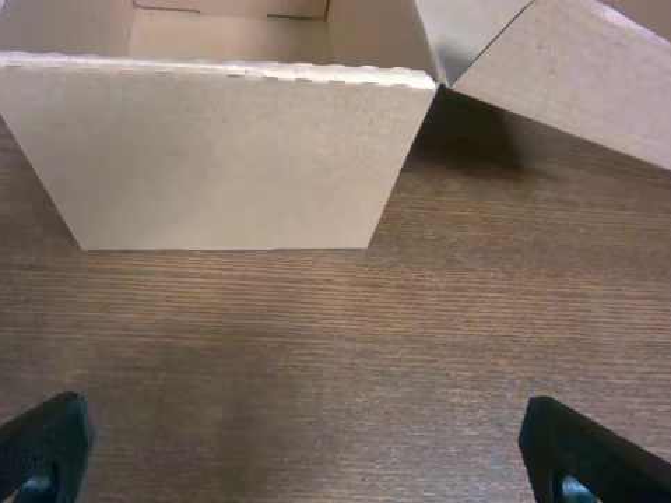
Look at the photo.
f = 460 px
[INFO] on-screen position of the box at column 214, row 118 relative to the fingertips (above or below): above
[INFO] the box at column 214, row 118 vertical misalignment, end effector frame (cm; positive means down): -5.0
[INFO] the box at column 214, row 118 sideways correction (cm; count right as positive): -3.0
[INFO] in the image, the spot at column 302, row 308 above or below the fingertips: above
